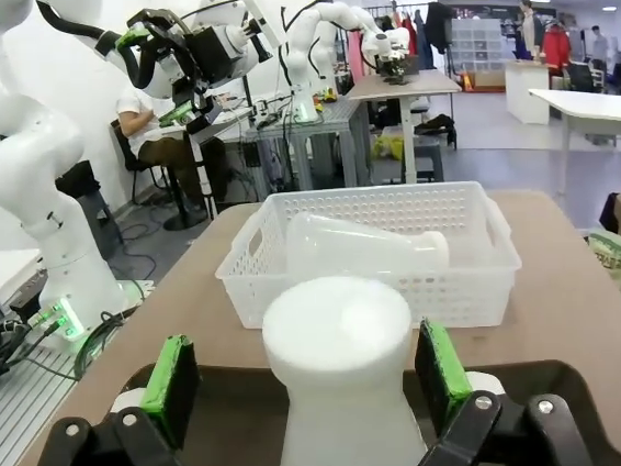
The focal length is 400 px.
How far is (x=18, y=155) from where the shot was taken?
1.595ft

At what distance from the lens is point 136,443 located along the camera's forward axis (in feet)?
0.26

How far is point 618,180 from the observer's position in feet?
9.08

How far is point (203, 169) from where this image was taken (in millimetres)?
2354

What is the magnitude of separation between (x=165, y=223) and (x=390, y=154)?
2146mm

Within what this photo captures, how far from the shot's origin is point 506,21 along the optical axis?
5.05 metres

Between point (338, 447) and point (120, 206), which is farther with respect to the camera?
point (120, 206)

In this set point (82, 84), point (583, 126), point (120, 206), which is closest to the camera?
point (583, 126)

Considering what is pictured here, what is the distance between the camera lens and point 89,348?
60.5 centimetres

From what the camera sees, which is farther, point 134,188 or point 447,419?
point 134,188

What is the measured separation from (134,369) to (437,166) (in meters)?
2.67

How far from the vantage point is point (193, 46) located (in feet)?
1.34

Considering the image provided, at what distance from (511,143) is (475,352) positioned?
172.31 inches

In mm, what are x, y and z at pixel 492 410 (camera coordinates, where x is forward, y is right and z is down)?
(85, 45, 43)

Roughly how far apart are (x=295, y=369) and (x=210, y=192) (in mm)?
2385

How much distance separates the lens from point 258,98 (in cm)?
255.8

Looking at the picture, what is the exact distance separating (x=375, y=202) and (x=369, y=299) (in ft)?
1.26

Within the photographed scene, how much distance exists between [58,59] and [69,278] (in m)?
3.00

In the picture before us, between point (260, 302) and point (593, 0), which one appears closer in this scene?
point (260, 302)

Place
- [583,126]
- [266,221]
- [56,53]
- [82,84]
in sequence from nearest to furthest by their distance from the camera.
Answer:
[266,221] < [583,126] < [56,53] < [82,84]

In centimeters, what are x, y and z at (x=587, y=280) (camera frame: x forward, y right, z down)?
(38.8, 32.8, 5.3)

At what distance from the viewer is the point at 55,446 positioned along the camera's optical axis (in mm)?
72

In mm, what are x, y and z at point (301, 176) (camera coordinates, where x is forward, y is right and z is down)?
(2192, -51, -314)
